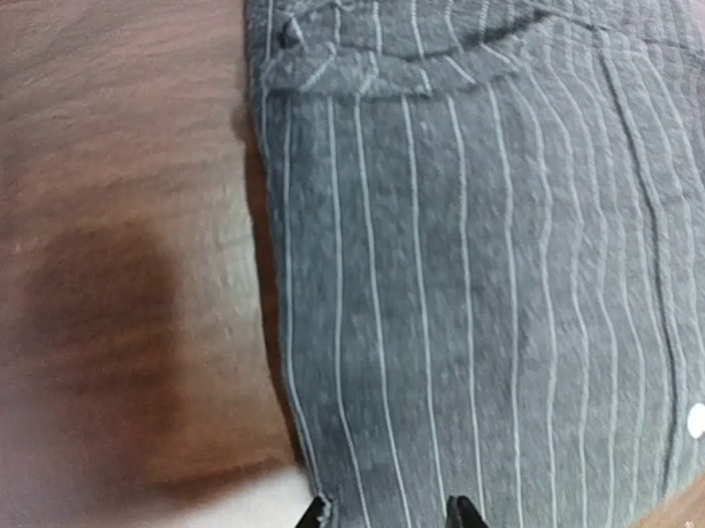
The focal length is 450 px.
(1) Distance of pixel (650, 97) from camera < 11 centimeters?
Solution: No
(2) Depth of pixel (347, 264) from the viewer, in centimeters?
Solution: 10.9 centimeters
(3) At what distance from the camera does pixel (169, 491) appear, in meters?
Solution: 0.106 meters
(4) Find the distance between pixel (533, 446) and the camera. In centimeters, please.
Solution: 11.8 centimeters
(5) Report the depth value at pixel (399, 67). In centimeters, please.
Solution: 10.7 centimeters
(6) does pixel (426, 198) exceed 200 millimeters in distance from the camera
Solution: No
